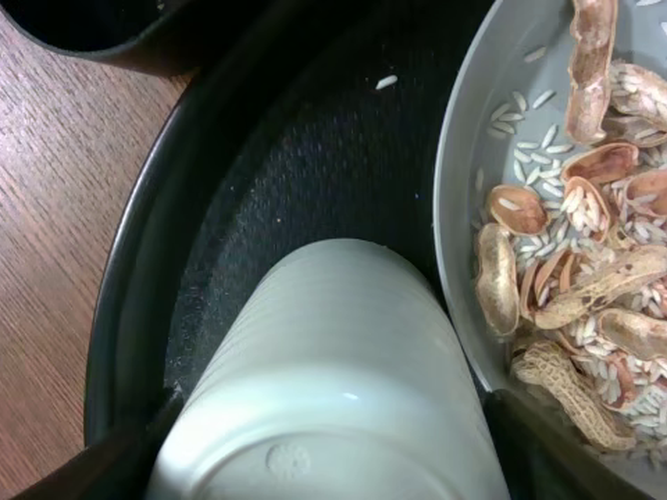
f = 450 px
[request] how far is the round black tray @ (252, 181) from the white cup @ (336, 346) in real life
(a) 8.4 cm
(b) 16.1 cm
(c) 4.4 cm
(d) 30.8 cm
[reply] (a)
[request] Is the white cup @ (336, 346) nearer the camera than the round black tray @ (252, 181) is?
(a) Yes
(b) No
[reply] (a)
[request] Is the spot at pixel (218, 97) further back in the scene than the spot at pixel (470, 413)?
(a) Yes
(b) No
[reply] (a)
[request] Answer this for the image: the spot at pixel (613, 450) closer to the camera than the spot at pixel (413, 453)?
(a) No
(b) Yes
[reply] (a)
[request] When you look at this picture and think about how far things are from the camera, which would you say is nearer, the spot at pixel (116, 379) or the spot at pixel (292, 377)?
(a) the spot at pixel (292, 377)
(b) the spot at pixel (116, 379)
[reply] (a)
